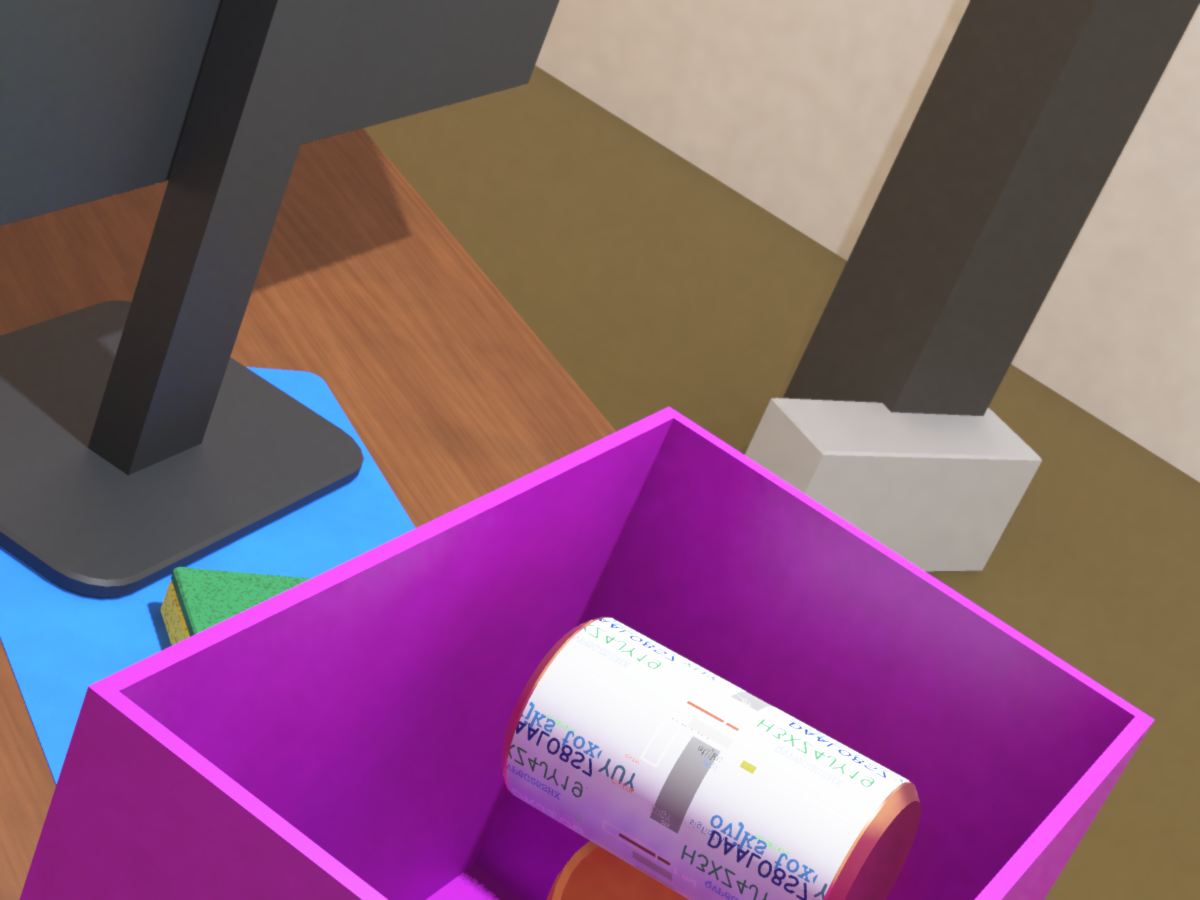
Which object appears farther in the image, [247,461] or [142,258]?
[142,258]

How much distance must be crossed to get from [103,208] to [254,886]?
790 millimetres

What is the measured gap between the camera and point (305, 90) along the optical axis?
96.9 cm

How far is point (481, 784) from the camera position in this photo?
83.8 cm

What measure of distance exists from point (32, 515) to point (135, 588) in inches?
2.22

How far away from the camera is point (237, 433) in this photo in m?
1.09

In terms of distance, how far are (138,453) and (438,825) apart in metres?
0.28

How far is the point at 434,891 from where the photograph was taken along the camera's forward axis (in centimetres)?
86.3

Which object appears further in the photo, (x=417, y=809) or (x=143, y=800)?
(x=417, y=809)

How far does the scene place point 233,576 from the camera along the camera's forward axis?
0.96 meters

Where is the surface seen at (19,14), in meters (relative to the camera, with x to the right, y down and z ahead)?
(-0.213, -0.160, 0.815)

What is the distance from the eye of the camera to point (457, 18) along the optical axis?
1118 millimetres

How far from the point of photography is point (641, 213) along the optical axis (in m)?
4.04

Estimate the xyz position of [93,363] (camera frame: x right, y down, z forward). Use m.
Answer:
(-0.249, -0.043, 1.092)

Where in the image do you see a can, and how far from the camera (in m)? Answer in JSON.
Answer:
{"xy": [701, 777], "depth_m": 0.678}

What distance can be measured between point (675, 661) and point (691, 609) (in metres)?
0.10

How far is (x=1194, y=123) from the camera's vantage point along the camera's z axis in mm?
3799

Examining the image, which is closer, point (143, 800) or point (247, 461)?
point (143, 800)
